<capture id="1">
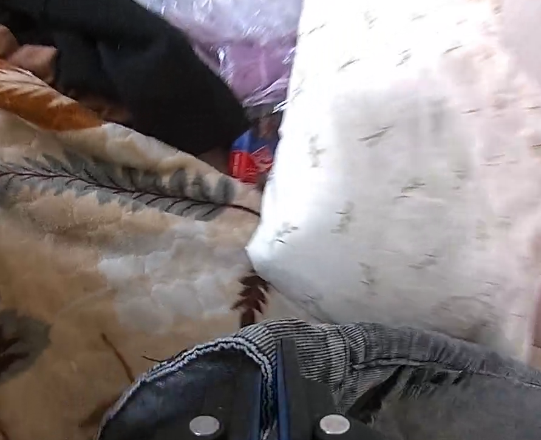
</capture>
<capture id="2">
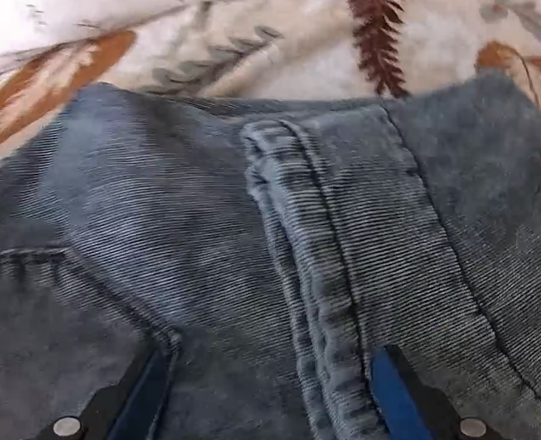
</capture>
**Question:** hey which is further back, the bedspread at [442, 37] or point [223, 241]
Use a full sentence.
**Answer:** As for the bedspread at [442, 37] and point [223, 241], the farther away is the bedspread at [442, 37].

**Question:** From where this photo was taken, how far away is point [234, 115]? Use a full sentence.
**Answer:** Measured from the camera, point [234, 115] is 176 mm away.

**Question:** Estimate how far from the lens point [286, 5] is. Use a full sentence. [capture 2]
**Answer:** The camera sees point [286, 5] at a depth of 272 mm.

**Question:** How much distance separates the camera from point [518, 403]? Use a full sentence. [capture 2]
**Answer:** Along the camera's viewing axis, point [518, 403] is 94 mm out.

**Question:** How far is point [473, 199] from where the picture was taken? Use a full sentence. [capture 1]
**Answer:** From where the picture was taken, point [473, 199] is about 299 mm away.

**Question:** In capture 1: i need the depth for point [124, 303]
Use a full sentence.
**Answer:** Along the camera's viewing axis, point [124, 303] is 237 mm out.

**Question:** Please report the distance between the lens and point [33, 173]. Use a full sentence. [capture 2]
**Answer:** From the look of it, point [33, 173] is 148 mm from the camera.

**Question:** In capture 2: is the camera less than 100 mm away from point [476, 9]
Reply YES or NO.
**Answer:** NO.

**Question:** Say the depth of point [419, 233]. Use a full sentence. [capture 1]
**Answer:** Point [419, 233] appears at a camera distance of 299 mm.

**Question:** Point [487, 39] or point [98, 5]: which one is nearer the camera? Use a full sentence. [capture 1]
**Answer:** The nearer to the camera, of point [487, 39] and point [98, 5], is point [98, 5].

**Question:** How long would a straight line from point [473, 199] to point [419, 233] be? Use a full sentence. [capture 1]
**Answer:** The vector from point [473, 199] to point [419, 233] has a length of 63 mm.

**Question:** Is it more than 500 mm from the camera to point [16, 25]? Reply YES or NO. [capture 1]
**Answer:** NO.

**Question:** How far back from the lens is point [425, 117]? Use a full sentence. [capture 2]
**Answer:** Point [425, 117] appears at a camera distance of 157 mm.

